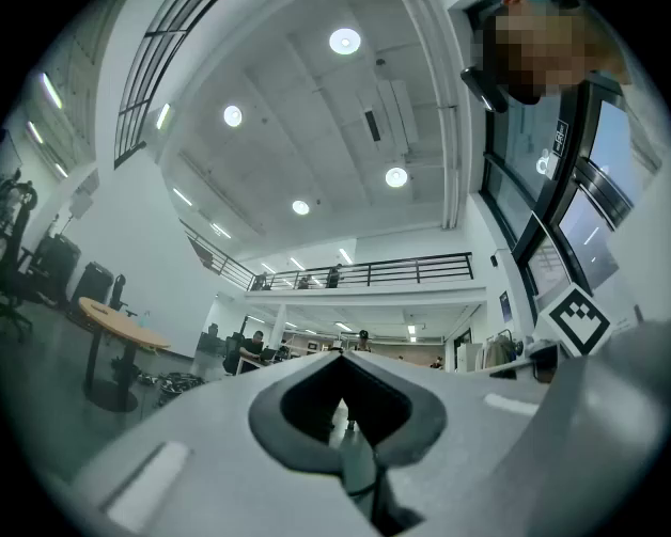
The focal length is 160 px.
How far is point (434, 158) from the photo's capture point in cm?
305.5

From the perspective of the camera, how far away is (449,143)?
2171 millimetres

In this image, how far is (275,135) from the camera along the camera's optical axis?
3.505 metres

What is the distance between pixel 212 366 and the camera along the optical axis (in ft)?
10.469

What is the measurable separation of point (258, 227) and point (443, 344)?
30.596 feet

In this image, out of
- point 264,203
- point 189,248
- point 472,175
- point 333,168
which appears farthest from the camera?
point 264,203

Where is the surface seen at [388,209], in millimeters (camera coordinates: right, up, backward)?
(1656, 1858, -4765)

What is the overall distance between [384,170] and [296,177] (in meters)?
2.625

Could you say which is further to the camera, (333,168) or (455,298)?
(333,168)

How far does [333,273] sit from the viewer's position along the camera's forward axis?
4.663m

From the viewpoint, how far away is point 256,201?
5485 millimetres

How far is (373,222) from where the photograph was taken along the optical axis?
478.6 cm

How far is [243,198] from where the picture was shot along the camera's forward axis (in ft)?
17.750

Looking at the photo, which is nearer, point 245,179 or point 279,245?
point 245,179

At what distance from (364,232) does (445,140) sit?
310.8 centimetres

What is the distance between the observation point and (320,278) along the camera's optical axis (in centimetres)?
503.8

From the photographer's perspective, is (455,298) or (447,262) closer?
(455,298)

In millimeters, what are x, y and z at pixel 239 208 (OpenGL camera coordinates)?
(-3904, 2452, -5842)

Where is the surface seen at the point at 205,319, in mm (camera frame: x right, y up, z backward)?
(-3255, -1273, -3313)

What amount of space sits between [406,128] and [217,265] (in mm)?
6847

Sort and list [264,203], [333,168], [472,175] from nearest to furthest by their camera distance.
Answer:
1. [472,175]
2. [333,168]
3. [264,203]

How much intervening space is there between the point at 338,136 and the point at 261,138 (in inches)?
85.76

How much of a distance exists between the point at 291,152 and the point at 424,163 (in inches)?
138.76
